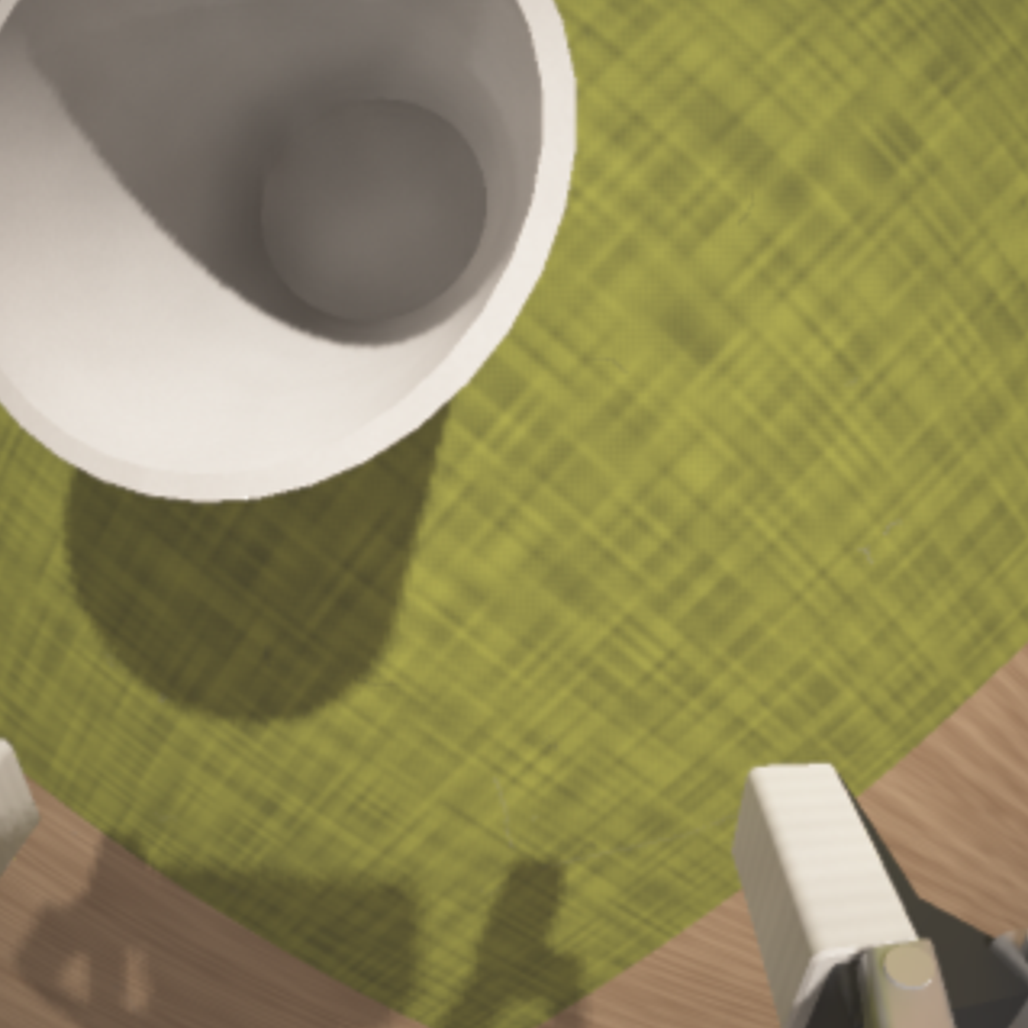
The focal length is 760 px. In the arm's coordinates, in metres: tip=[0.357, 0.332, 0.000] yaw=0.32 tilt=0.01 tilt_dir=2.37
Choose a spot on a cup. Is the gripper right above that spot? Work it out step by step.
Cup: at (246, 217)
Spot straight below the gripper: (436, 551)
Gap right in the image ≈ -0.034 m
Gap up in the image ≈ 0.072 m
Image right, in the arm's axes = (cos(yaw), sin(yaw)) = (cos(0.32), sin(0.32)) = (0.949, 0.315)
Image up, in the arm's axes = (-sin(yaw), cos(yaw)) = (-0.315, 0.949)
Move = gap right * image right + gap up * image up = -0.034 * (0.949, 0.315) + 0.072 * (-0.315, 0.949) = (-0.055, 0.058) m
Goal = tip + move = (0.357, 0.332) + (-0.055, 0.058) = (0.302, 0.390) m
Distance to move = sqrt((-0.055)^2 + 0.058^2) = 0.080 m
Lined up (within 0.02 m)? 0.080 >= 0.02, so no
